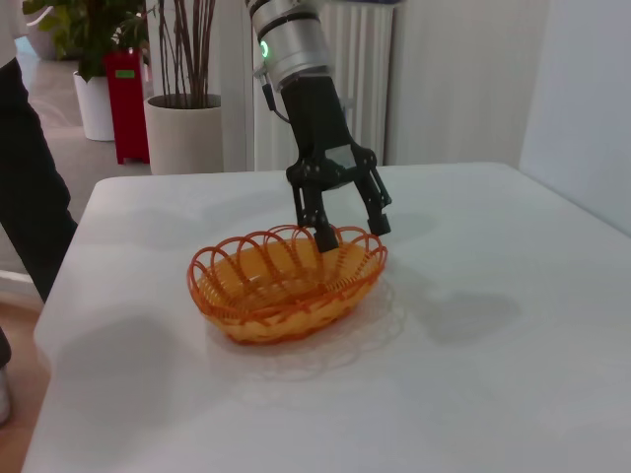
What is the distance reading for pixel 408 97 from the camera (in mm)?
1869

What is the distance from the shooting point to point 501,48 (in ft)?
3.957

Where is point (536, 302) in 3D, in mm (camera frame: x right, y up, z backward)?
(182, -54, -509)

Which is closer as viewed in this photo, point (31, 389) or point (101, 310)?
point (101, 310)

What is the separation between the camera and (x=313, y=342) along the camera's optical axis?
44.8 cm

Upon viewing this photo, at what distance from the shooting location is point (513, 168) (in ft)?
2.846

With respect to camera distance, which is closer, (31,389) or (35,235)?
(35,235)

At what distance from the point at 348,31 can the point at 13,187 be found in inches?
44.97

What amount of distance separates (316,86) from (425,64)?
4.277 feet

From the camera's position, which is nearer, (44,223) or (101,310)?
(101,310)

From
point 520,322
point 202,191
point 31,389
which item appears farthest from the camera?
point 31,389

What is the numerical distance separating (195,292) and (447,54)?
1.238 metres

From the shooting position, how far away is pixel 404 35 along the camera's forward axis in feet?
6.070

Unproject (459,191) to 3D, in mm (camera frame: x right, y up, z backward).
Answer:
(178, 60, -770)

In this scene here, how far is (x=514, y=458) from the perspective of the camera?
34.3cm

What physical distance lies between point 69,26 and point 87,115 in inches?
22.25

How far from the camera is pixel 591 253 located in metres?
0.602

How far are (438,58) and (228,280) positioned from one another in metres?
1.245

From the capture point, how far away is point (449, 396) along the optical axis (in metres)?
0.392

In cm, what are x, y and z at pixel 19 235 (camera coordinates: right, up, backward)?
(-65.4, 0.6, -130.3)

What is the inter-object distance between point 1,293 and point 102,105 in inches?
69.35

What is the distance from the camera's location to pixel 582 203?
726mm

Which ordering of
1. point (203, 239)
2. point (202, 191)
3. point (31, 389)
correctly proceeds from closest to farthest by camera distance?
point (203, 239) < point (202, 191) < point (31, 389)
